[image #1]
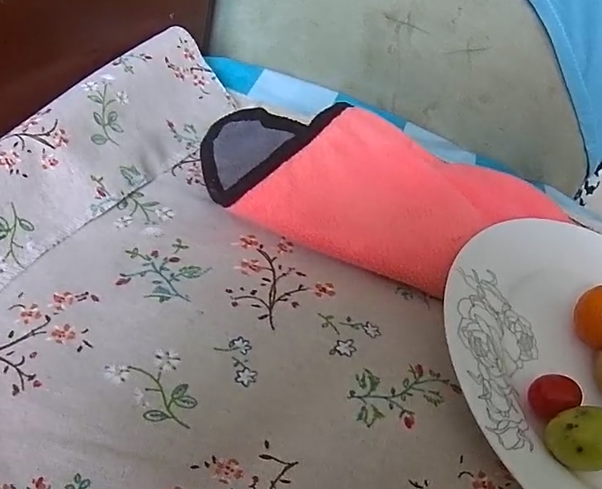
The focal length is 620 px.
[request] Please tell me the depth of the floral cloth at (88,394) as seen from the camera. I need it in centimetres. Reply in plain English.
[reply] The distance from the camera to the floral cloth at (88,394) is 22 centimeters.
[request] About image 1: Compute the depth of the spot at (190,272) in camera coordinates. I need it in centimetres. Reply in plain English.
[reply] The depth of the spot at (190,272) is 28 centimeters.
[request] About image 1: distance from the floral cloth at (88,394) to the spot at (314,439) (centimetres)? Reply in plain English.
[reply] A straight line from the floral cloth at (88,394) to the spot at (314,439) would be 9 centimeters long.
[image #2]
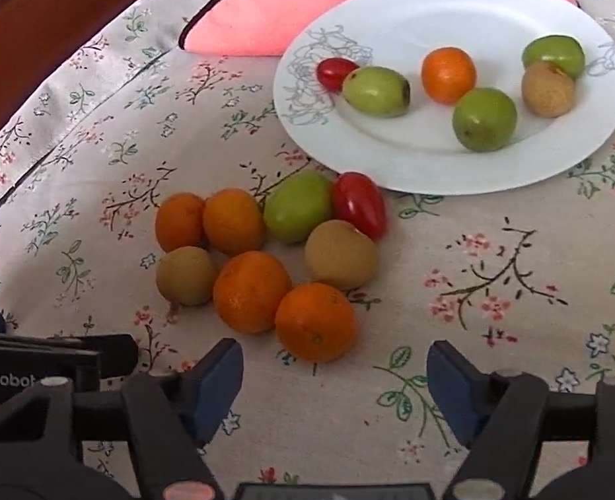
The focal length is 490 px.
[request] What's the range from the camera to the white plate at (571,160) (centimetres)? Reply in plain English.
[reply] The depth of the white plate at (571,160) is 19 centimeters.
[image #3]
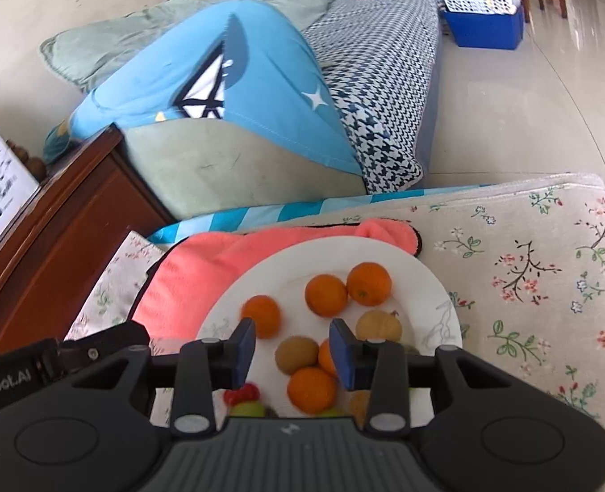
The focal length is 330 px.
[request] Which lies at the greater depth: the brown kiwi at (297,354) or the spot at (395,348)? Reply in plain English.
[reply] Seen from the camera, of the brown kiwi at (297,354) and the spot at (395,348) the further one is the brown kiwi at (297,354).
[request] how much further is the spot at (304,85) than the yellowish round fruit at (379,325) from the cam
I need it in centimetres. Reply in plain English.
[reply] Relative to the yellowish round fruit at (379,325), the spot at (304,85) is further back by 9 centimeters.
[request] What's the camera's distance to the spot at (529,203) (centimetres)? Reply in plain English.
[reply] From the viewpoint of this photo, the spot at (529,203) is 24 centimeters away.
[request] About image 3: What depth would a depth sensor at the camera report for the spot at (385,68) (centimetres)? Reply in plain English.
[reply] As far as I can tell, the spot at (385,68) is 53 centimeters from the camera.
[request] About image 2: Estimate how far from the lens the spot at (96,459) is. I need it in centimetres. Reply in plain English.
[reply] The camera sees the spot at (96,459) at a depth of 19 centimeters.
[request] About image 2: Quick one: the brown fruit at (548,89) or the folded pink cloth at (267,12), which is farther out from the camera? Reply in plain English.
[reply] Of the folded pink cloth at (267,12) and the brown fruit at (548,89), the more distant from the viewpoint is the folded pink cloth.
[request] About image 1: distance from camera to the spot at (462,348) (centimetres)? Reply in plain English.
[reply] The camera is separated from the spot at (462,348) by 25 centimeters.
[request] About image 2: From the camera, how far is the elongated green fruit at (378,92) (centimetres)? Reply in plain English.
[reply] The elongated green fruit at (378,92) is at a depth of 24 centimeters.
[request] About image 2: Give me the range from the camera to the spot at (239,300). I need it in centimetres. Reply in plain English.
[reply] The camera sees the spot at (239,300) at a depth of 19 centimeters.
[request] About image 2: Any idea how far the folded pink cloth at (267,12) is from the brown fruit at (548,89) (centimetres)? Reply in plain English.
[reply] Straight-line distance, the folded pink cloth at (267,12) to the brown fruit at (548,89): 22 centimeters.
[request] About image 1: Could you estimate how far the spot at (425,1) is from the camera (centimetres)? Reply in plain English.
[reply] The z-distance from the camera to the spot at (425,1) is 41 centimeters.
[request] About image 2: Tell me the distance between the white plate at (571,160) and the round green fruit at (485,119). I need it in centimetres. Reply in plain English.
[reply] A string stretched from the white plate at (571,160) to the round green fruit at (485,119) would measure 4 centimeters.
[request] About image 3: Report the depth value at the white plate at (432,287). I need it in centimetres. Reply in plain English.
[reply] The z-distance from the camera to the white plate at (432,287) is 21 centimeters.
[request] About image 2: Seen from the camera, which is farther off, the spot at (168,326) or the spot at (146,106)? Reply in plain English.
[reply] Between the spot at (168,326) and the spot at (146,106), the greater distance from the camera belongs to the spot at (146,106).
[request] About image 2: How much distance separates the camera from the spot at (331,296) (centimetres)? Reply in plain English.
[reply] In camera coordinates, the spot at (331,296) has a depth of 18 centimeters.
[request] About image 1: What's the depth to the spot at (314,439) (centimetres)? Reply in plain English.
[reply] The distance between the lens and the spot at (314,439) is 23 centimeters.
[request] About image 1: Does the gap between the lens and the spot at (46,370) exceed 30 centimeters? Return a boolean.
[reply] false
